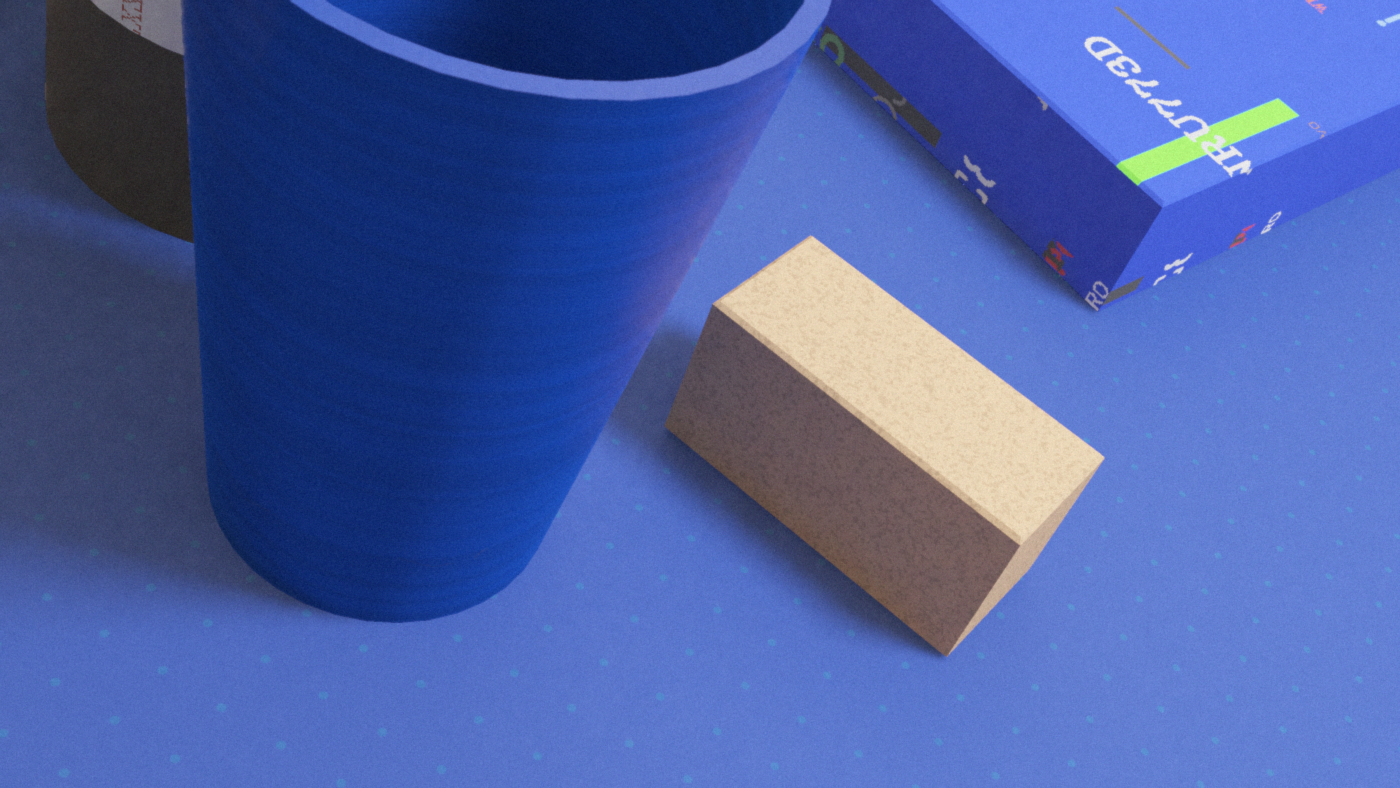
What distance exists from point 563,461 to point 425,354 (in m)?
0.041

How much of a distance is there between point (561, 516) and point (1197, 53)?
18.7 centimetres

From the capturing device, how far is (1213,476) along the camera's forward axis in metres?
0.345

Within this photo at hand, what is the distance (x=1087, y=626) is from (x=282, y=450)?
145 mm

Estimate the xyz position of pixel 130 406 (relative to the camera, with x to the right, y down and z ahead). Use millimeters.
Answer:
(-91, 2, 285)

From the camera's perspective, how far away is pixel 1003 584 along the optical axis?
11.54 inches

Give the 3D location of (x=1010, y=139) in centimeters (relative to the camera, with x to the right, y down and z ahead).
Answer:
(6.5, -5.3, 37.0)

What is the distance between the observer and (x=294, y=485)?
247 millimetres

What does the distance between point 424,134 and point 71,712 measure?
0.110m

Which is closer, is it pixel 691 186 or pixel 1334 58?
pixel 691 186

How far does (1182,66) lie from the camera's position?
383 millimetres

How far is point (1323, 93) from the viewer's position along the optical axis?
39.1 cm

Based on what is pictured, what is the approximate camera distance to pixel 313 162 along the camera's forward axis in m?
0.198

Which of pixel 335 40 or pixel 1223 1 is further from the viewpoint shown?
pixel 1223 1

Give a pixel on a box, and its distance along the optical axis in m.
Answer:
[878,440], 0.282 m

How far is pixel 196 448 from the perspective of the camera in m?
0.283

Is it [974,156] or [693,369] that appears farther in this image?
[974,156]

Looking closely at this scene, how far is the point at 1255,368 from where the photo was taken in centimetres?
37.1
